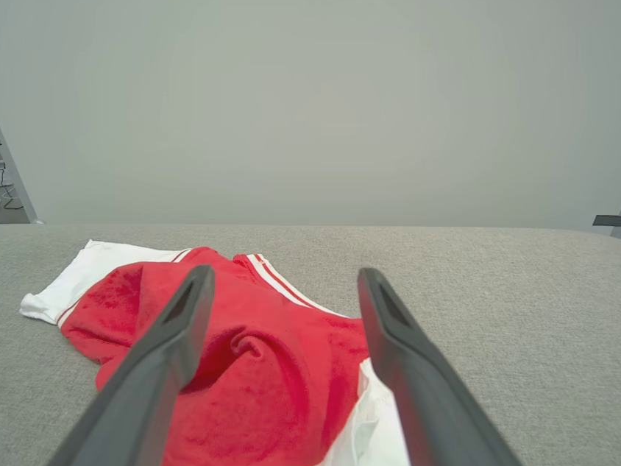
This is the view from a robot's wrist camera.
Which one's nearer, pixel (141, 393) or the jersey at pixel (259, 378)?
Pixel (141, 393)
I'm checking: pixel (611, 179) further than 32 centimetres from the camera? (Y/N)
Y
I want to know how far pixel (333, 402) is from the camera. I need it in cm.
Roughly 19.8 centimetres
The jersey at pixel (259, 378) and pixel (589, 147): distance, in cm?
Roughly 66.4 centimetres
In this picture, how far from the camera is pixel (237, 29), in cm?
Roughly 56.2 centimetres
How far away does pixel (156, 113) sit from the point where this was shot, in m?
Roughly 0.637 metres
